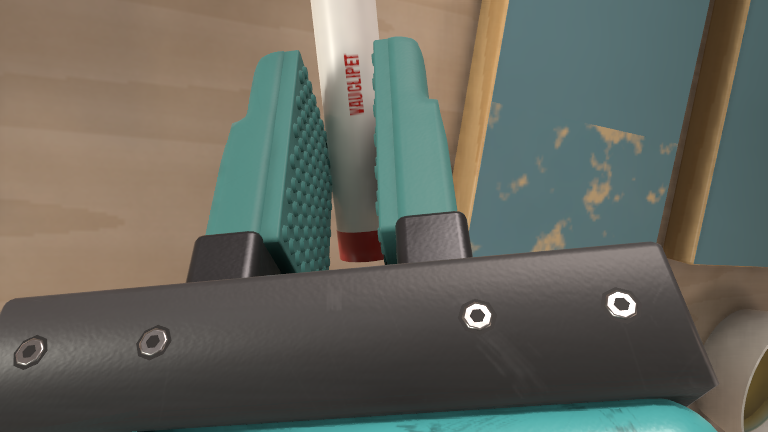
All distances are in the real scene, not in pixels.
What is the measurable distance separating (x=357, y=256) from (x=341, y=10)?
0.062m

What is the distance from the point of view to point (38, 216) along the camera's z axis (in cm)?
16.5

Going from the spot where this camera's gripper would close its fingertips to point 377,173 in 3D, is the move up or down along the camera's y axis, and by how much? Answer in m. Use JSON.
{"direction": "down", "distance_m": 0.021}

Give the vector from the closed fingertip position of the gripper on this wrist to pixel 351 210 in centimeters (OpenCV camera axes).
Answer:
(0.0, 2.7, 0.3)

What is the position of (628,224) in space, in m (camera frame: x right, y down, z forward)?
(0.123, 0.004, 0.251)

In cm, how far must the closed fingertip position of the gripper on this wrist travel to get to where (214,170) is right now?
8.0

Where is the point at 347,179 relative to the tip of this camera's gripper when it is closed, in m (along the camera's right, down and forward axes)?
(-0.001, 0.019, 0.002)

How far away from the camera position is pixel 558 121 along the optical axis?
221 millimetres

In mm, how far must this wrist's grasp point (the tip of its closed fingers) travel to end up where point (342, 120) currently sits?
4

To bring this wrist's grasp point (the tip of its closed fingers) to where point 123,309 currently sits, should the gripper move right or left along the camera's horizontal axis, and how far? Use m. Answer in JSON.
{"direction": "left", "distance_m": 0.028}

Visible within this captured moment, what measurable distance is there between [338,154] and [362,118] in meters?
0.011

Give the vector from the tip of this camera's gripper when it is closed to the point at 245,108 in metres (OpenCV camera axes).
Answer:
(-0.043, -0.012, 0.058)

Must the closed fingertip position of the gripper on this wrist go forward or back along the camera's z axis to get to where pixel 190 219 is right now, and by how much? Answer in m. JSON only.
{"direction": "forward", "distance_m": 0.057}

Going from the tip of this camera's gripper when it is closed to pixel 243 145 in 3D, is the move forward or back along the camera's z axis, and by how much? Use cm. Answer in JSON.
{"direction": "back", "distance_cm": 3.2}

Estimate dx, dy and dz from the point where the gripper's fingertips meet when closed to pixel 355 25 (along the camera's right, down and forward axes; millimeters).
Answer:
(1, -19, -4)

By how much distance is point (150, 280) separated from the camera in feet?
0.600

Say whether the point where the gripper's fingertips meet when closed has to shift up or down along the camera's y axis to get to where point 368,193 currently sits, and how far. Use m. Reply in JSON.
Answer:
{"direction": "down", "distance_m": 0.022}

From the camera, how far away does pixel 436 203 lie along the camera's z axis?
83mm

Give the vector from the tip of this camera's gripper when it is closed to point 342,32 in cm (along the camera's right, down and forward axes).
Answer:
(-0.2, -1.7, -0.4)
